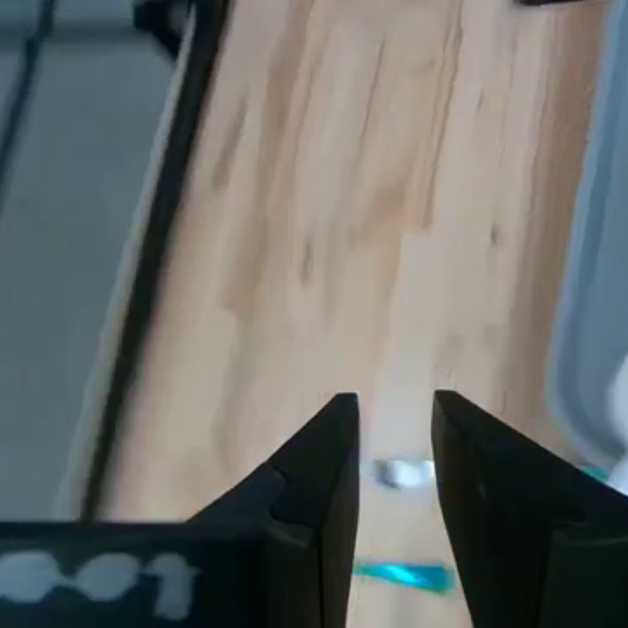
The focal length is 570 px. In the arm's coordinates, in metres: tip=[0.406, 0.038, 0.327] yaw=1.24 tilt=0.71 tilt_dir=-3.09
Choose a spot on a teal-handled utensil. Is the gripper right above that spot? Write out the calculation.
Teal-handled utensil: at (398, 573)
Where the gripper would land: (503, 472)
Error right in the picture: about -0.080 m
Error up in the picture: about -0.071 m
Picture right, in the arm's axes = (cos(yaw), sin(yaw)) = (cos(1.24), sin(1.24)) = (0.325, 0.946)
Picture up, in the arm's axes = (-sin(yaw), cos(yaw)) = (-0.946, 0.325)
Move = error right * picture right + error up * picture up = -0.080 * (0.325, 0.946) + (-0.071) * (-0.946, 0.325) = (0.041, -0.099) m
New position = tip + move = (0.406, 0.038) + (0.041, -0.099) = (0.447, -0.061) m
Length of the move = sqrt(0.041^2 + (-0.099)^2) = 0.107 m
Lined up (within 0.02 m)? 0.107 >= 0.02, so no
